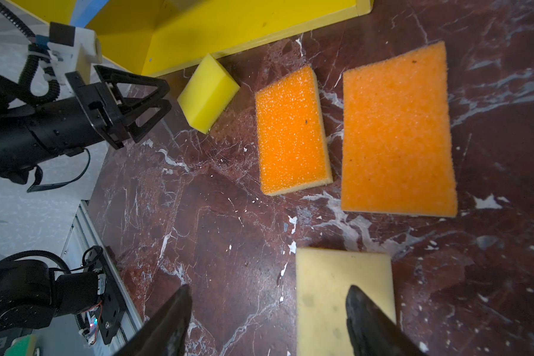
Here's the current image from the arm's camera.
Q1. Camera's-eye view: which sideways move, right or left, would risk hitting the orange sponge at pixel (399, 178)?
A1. right

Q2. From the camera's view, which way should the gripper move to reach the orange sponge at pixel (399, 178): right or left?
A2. right

